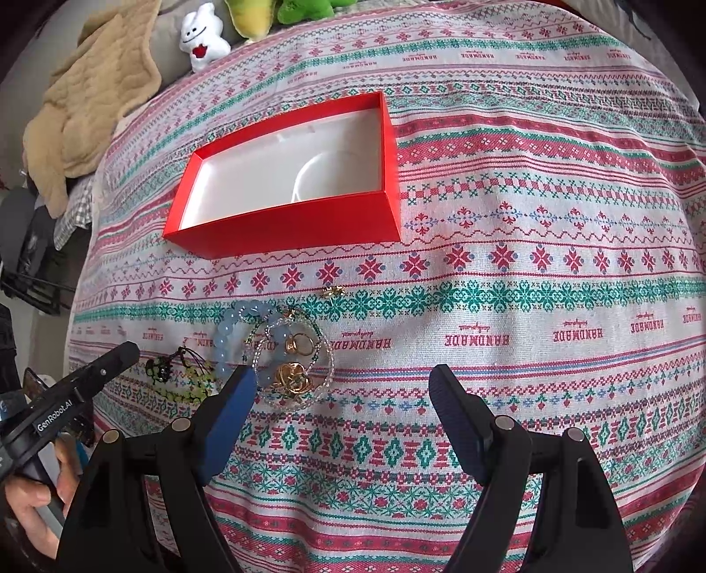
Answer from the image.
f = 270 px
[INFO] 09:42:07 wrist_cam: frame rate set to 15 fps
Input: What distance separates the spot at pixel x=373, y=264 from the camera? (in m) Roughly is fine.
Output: 0.18 m
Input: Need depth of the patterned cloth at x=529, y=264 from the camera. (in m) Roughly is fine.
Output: 0.14 m
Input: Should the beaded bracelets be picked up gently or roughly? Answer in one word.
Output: Gently
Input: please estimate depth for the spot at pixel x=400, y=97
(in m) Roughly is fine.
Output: 0.21 m
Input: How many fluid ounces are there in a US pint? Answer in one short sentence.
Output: There are 16 US fluid ounces in a US pint.
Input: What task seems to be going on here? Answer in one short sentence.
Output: Someone seems to be getting ready to put the jewellery into the open red box.
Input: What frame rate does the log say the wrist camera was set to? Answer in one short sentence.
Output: The wrist camera was set to 15 fps.
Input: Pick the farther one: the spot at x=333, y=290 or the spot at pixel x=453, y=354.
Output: the spot at x=333, y=290
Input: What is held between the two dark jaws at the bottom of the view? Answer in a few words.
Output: Nothing, they're open and empty.
